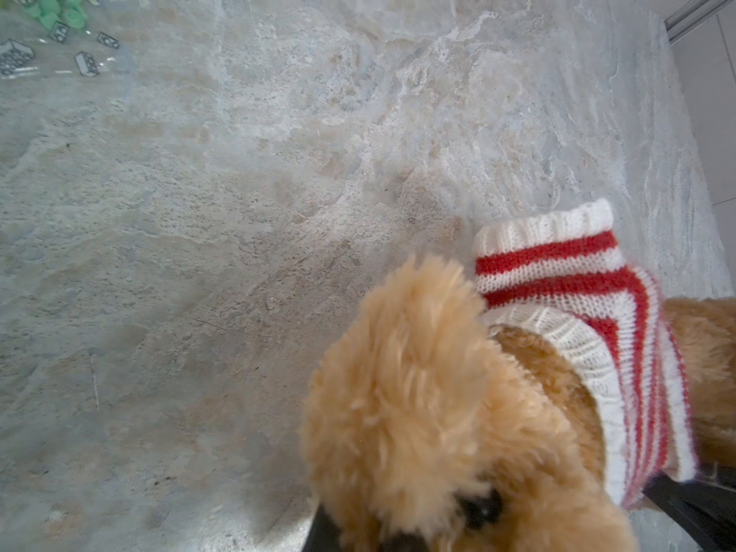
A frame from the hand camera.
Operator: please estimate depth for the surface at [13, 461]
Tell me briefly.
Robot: 0.12 meters.
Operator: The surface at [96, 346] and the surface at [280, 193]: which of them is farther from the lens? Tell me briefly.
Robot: The surface at [280, 193] sits farther back.
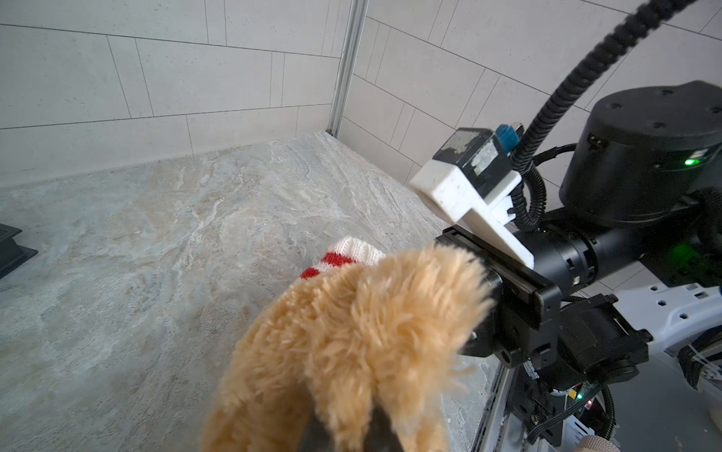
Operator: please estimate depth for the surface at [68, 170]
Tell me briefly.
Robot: 0.45 meters.
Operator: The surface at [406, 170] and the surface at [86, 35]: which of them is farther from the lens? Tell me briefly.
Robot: The surface at [406, 170] sits farther back.
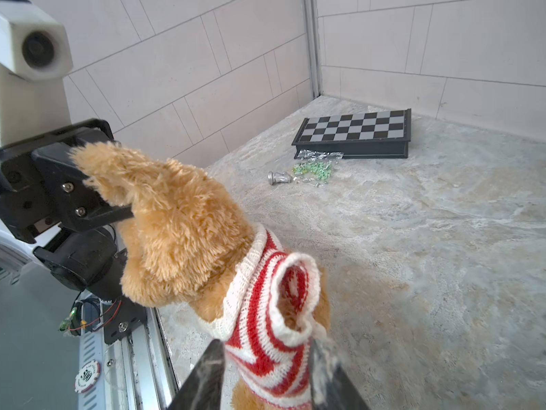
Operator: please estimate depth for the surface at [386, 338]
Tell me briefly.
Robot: 0.28 meters.
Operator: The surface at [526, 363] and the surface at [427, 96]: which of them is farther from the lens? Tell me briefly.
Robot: The surface at [427, 96] sits farther back.
